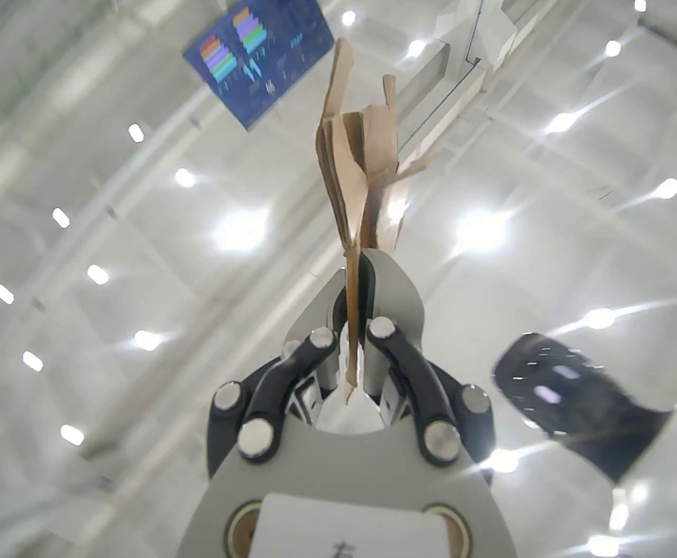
Input: How far is the spot at pixel (314, 44) from where the picture was taken in feet? Leave out the unit.
Output: 11.2
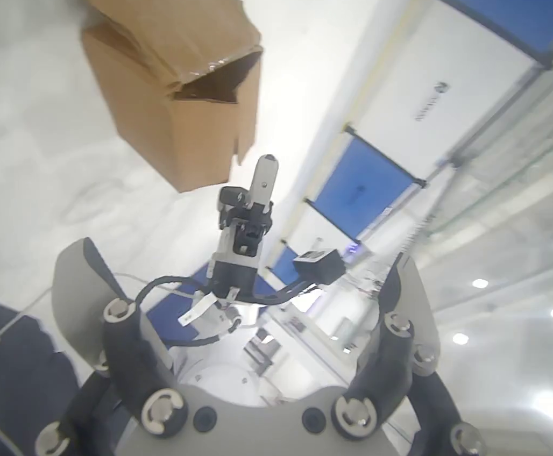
Input: How far is the spot at pixel (129, 309) from where the picture was taken in feet? Leave out the unit.
Output: 0.3
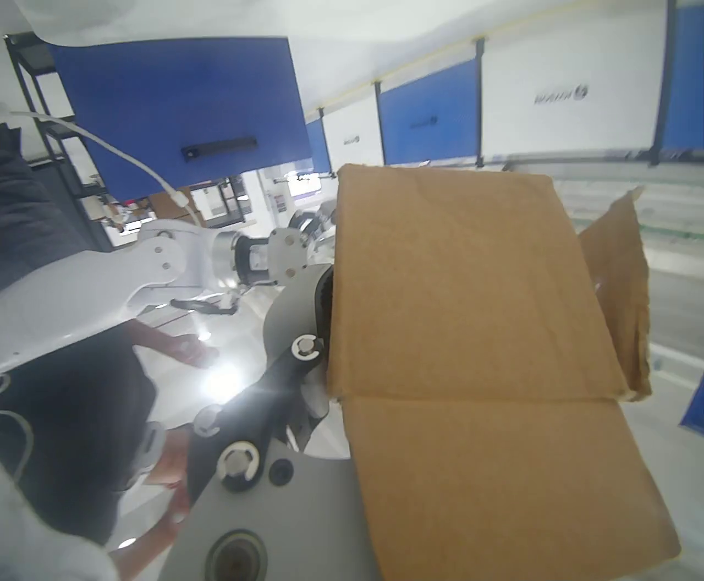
Input: How far is the spot at pixel (555, 150) from where the picture was taken in feet? Leave out the unit.
Output: 7.4
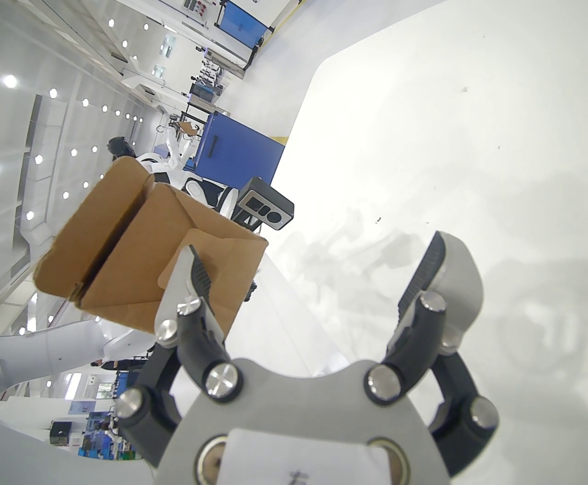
Input: How far is the spot at pixel (368, 58) from where the picture was taken in feet? Leave out the unit.
Output: 1.6
